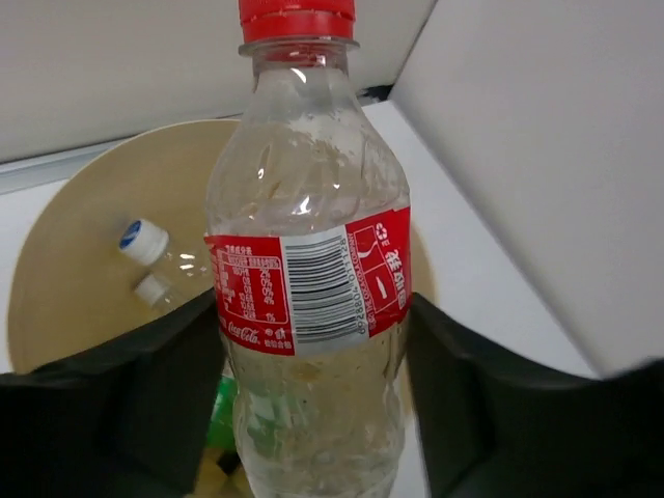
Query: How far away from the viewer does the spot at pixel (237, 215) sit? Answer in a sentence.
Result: I'd say 11.5 cm.
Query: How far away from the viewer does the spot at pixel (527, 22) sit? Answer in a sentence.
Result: I'd say 50.0 cm.
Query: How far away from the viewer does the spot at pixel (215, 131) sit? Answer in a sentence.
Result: I'd say 27.4 cm.
